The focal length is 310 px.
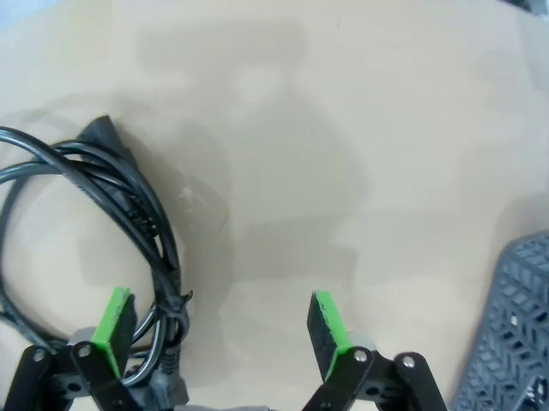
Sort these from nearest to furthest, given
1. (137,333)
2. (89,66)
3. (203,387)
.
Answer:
(89,66) < (137,333) < (203,387)

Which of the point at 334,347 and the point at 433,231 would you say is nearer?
the point at 334,347

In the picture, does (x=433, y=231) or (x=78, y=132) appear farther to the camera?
(x=433, y=231)

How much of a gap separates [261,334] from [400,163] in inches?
5.02

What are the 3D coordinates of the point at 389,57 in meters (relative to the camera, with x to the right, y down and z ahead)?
(0.058, -0.080, 0.139)

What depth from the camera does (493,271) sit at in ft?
0.622

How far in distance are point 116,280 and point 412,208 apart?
174 mm

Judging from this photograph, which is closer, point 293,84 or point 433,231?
point 293,84

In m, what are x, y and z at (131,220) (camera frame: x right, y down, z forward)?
(-0.061, 0.003, 0.124)

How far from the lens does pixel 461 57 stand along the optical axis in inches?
5.53

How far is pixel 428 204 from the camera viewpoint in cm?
16.6

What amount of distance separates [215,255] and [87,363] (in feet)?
0.319

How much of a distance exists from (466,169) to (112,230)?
0.206 meters

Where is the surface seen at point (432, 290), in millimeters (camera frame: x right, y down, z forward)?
(105, 51, 186)

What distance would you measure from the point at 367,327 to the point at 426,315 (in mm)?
46

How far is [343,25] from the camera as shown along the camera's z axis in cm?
13.2

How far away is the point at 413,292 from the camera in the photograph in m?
0.184

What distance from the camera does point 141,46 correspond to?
0.126 m

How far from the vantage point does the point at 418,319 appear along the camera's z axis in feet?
0.631

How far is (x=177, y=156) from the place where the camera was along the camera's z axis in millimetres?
145

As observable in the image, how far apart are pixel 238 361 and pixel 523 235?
0.744ft

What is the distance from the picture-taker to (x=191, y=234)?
157 millimetres

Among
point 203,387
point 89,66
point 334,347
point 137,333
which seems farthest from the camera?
point 203,387
